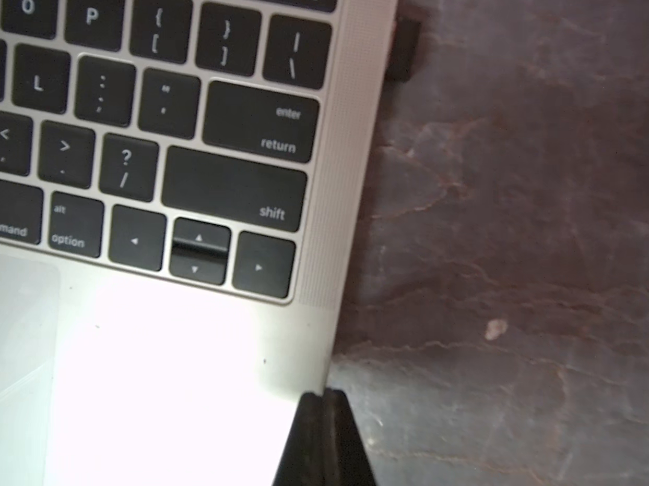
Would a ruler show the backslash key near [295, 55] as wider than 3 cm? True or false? false
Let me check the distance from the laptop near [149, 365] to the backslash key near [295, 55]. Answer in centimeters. 9.3 cm
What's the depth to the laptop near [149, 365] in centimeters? 10.4 cm
